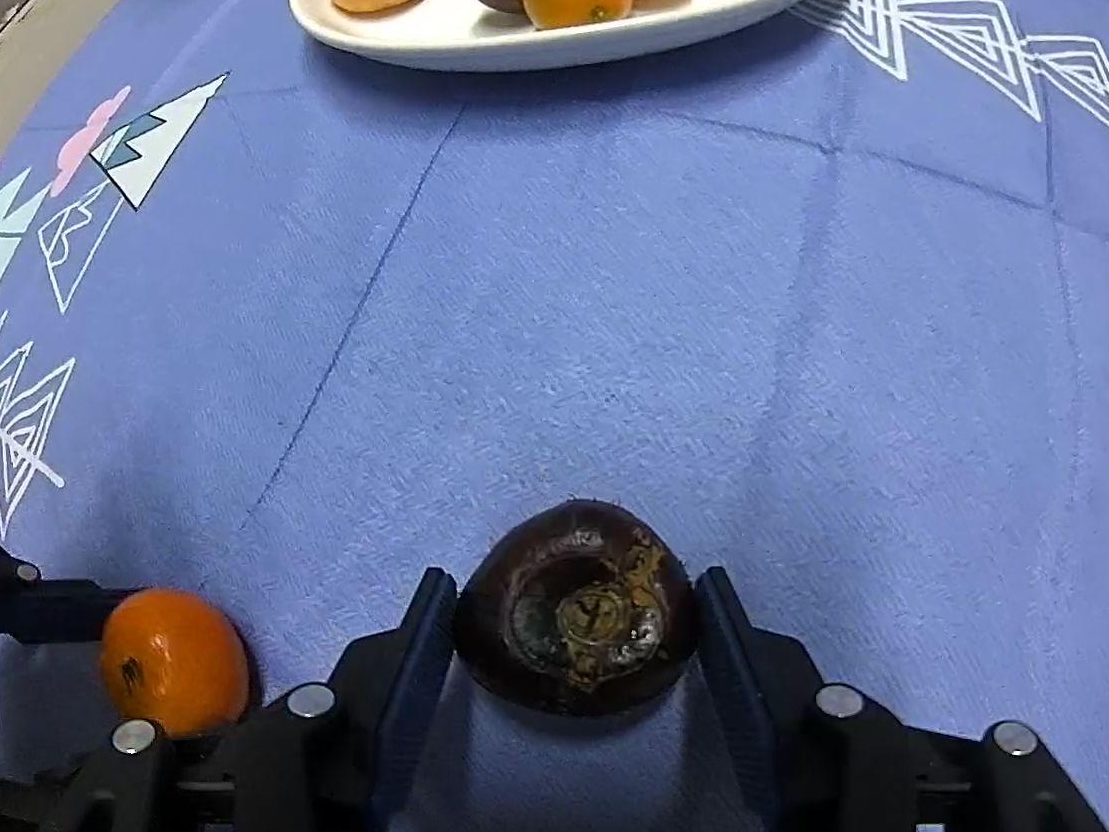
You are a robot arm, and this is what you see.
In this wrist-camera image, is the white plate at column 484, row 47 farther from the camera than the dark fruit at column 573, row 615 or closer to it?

Farther

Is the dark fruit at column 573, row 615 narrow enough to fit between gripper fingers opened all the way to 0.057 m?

Yes

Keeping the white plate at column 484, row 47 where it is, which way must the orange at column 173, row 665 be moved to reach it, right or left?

Right

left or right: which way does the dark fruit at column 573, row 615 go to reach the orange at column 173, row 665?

Left

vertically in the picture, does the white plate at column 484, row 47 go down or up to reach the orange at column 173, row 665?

Down

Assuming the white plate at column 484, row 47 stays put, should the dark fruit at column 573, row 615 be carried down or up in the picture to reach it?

Up

